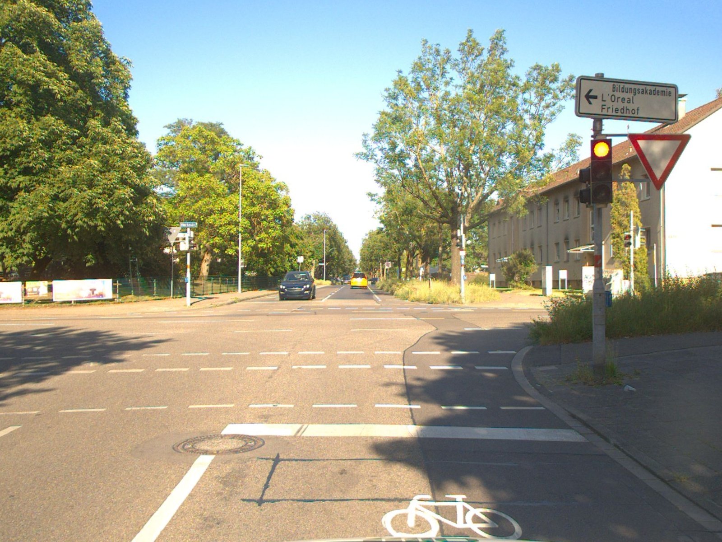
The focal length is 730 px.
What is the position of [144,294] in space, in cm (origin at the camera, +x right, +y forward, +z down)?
(-1046, 3563, 106)

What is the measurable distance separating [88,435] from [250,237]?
4848 centimetres

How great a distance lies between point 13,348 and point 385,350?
785cm

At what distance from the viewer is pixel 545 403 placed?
27.7 feet

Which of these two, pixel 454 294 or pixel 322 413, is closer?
pixel 322 413

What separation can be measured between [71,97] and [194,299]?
1072cm

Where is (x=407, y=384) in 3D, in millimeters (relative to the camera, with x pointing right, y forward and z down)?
(624, 9691, 1438)

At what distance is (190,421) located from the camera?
23.9 feet

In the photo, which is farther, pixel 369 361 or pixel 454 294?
pixel 454 294

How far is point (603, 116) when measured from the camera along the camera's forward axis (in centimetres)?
958

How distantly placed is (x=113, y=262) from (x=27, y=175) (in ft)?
15.9

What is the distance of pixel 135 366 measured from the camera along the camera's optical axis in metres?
11.9

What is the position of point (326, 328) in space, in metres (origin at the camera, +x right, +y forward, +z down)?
(-0.89, 18.91, 1.42)

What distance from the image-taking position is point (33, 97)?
30.2 meters

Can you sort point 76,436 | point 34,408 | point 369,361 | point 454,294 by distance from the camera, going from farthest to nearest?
point 454,294, point 369,361, point 34,408, point 76,436

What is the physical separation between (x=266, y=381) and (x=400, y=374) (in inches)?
75.1

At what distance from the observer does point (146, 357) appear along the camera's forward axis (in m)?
13.1

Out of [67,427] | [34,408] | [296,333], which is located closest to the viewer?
[67,427]

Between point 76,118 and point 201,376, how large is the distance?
25756 millimetres

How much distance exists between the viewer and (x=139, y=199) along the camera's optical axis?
32.1 metres

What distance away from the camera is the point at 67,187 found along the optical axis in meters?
29.3

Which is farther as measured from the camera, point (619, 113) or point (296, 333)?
point (296, 333)

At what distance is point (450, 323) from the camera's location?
20.2 m
